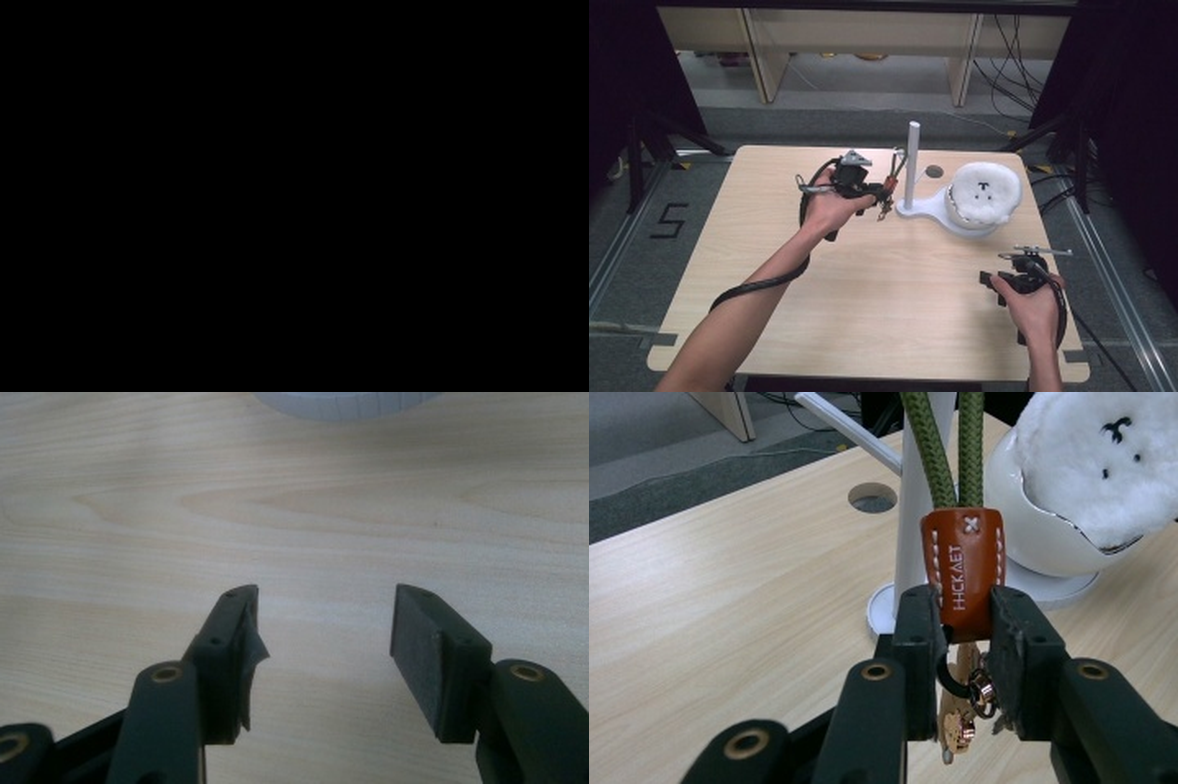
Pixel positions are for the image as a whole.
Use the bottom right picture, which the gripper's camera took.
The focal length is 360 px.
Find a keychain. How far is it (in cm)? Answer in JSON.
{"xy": [960, 567], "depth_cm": 9.5}
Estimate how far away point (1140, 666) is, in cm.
27.9
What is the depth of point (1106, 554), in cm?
25.2
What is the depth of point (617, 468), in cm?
127.0
